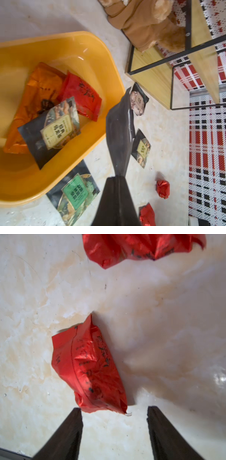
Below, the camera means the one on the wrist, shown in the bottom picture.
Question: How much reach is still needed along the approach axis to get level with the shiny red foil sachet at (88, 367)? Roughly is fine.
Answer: About 2 cm along the axis.

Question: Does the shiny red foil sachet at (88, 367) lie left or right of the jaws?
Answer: I'd say left.

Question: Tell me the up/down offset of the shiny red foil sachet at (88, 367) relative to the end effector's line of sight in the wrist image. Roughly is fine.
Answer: Shift 3 cm up to line up.

